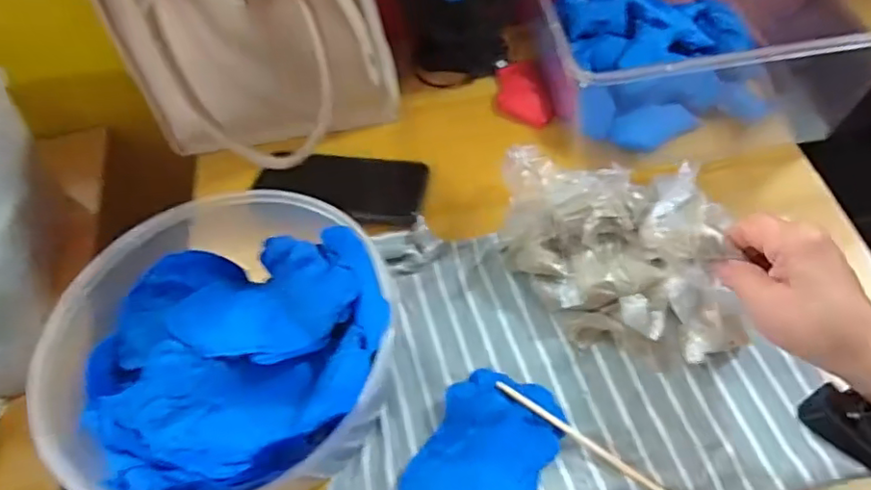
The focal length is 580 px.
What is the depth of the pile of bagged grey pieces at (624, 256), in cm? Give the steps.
Endpoints: (502, 252), (737, 252)
Actual size ≈ 19.1 cm
Size in the image = 737 - 502 = 235 px
Depth = focal length × actual size / size in the image = 580 × 19.1 / 235 = 47.1 cm
